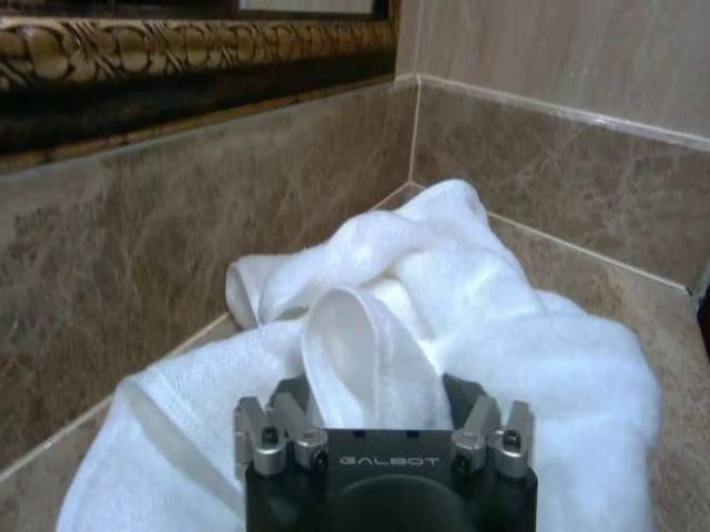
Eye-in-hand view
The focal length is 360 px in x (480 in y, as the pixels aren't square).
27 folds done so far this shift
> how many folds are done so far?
27 folds
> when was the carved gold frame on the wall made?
can't tell from the photo
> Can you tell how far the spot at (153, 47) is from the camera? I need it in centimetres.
20.5 centimeters.
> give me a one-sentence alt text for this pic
A black gripper holds a fold of a crumpled white towel in the corner of a brown tiled surface.
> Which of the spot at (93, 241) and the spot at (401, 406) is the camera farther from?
The spot at (93, 241).
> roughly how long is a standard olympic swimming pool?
50 metres
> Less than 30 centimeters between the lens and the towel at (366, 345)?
Yes.
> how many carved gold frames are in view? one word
One
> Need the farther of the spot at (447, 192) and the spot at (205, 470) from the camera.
The spot at (447, 192).
